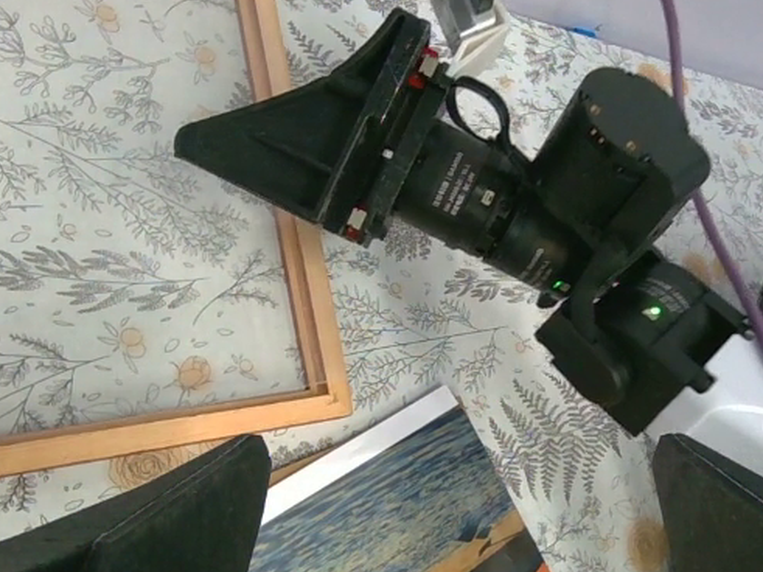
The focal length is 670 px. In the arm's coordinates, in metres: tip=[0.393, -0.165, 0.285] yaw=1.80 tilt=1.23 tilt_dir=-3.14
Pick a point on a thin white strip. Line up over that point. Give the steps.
Thin white strip: pixel (341, 462)
Where the gripper would land: (214, 511)
Gap right in the picture ≈ 0.070 m
Gap up in the picture ≈ 0.031 m
Picture right, in the arm's axes = (cos(yaw), sin(yaw)) = (cos(1.80), sin(1.80)) = (-0.227, 0.974)
Picture up, in the arm's axes = (-sin(yaw), cos(yaw)) = (-0.974, -0.227)
Move = gap right * picture right + gap up * picture up = 0.070 * (-0.227, 0.974) + 0.031 * (-0.974, -0.227) = (-0.046, 0.061) m
Goal = tip + move = (0.393, -0.165) + (-0.046, 0.061) = (0.347, -0.104) m
Length of the move = sqrt((-0.046)^2 + 0.061^2) = 0.076 m
Lined up before the move (within 0.02 m)? 0.076 >= 0.02, so no
